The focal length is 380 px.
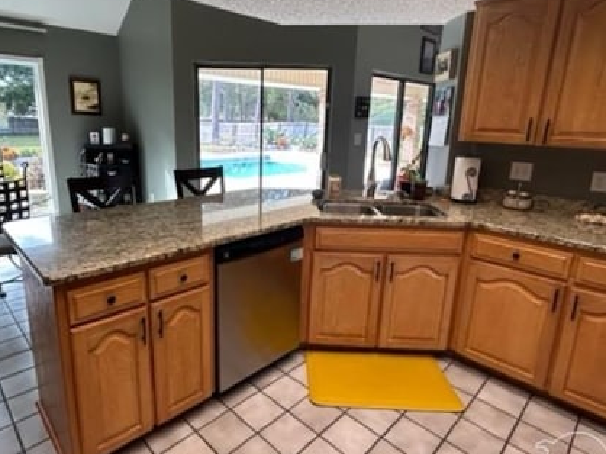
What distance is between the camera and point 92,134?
4909 millimetres

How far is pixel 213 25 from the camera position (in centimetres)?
417

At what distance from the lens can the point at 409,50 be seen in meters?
5.56

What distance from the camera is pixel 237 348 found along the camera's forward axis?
79.8 inches

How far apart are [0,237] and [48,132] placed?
95.4 inches

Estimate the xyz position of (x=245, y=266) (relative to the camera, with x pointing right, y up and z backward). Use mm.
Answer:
(-298, -190, -1916)

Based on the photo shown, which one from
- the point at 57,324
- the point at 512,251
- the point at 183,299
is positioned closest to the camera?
the point at 57,324

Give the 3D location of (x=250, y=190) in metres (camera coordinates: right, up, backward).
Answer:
(-0.42, 0.29, -2.91)

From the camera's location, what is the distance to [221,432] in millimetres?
1843

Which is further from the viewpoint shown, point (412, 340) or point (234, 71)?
point (234, 71)

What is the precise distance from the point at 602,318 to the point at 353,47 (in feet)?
13.0

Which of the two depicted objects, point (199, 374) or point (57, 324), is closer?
point (57, 324)

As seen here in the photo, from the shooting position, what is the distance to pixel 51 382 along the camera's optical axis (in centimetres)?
154

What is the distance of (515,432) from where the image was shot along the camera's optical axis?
200 centimetres

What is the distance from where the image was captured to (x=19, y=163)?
444cm

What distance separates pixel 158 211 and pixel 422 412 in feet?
5.88

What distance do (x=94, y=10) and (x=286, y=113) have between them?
103 inches

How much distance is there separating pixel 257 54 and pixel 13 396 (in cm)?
394

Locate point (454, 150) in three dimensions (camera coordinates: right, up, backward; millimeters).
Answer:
(1060, 558, -2829)

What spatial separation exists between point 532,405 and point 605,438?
11.7 inches

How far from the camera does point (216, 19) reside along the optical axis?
417 centimetres

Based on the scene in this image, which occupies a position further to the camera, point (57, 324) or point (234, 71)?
point (234, 71)

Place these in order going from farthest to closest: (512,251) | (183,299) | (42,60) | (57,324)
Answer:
(42,60), (512,251), (183,299), (57,324)
